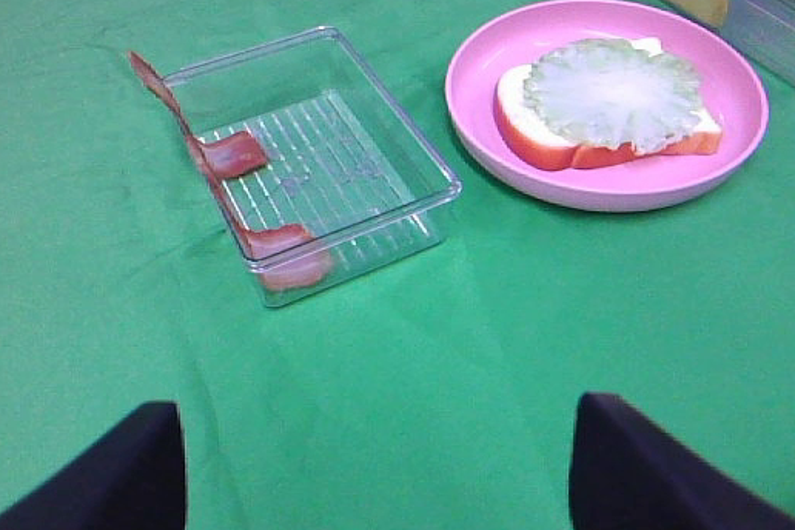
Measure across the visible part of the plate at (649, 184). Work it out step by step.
Real size ≈ 20.6 cm
Edge pixels: (447, 79), (763, 131)
Size in pixels = √((763 - 447)² + (131 - 79)²) = 320 px
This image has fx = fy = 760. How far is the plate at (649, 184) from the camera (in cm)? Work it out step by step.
Depth = focal length · real size / size in pixels = 760 · 20.6 / 320 = 48.9 cm
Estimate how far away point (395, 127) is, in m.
0.494
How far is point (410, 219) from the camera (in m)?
0.443
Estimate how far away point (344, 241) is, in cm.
42.3
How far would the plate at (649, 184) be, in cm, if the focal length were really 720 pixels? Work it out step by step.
Depth = focal length · real size / size in pixels = 720 · 20.6 / 320 = 46.4 cm
